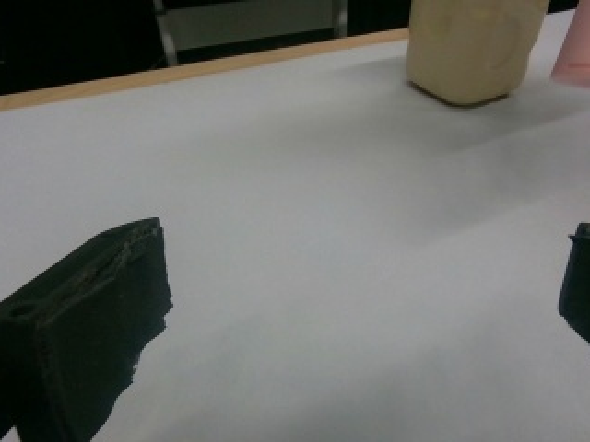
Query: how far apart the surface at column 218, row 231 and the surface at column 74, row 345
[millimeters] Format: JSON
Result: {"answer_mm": 157}
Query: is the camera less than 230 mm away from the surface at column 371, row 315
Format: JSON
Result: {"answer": true}
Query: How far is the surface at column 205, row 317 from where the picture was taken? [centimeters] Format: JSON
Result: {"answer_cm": 17.6}
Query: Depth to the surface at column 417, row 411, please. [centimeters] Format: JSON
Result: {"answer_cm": 13.9}
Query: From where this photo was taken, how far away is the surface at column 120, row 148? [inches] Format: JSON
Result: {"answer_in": 11.5}
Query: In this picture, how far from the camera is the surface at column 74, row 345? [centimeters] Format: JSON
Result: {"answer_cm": 6.3}
